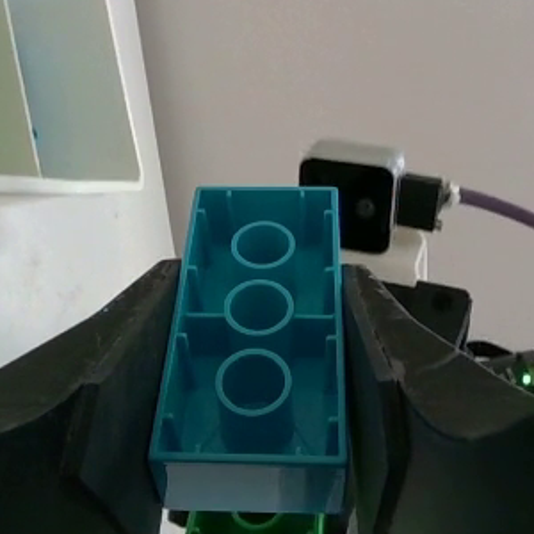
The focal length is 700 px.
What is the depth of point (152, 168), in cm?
79.8
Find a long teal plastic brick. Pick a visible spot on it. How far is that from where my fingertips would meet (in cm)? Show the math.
Where the fingertips would meet: pixel (271, 276), depth: about 14.9 cm
Long teal plastic brick: pixel (250, 429), depth: about 10.8 cm
Forward = object depth - fingertip depth = 10.8 - 14.9 = -4.1 cm
Right of the fingertips: about -0.2 cm
Down from the fingertips: about 2.0 cm
Distance = sqrt(forward^2 + right^2 + down^2) = sqrt((-4.1)^2 + (-0.2)^2 + 2.0^2) = 4.6 cm
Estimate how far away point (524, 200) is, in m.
0.82
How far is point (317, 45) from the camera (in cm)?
87.8
